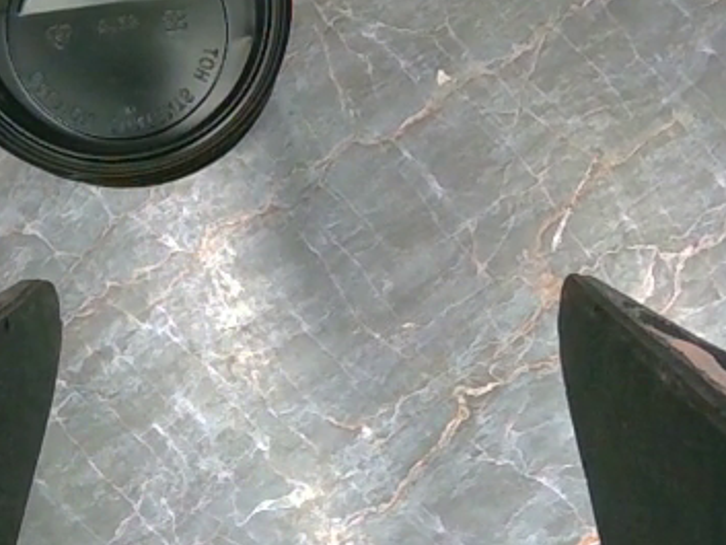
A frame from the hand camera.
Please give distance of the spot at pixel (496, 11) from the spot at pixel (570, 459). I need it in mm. I get 150 millimetres.
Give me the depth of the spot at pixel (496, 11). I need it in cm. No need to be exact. Estimated at 28 centimetres.
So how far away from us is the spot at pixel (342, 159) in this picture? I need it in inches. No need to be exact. Estimated at 11 inches.
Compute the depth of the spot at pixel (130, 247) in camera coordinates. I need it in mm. 296 millimetres, roughly.
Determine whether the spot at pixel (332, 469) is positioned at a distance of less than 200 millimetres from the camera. no
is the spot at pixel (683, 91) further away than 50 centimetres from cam no
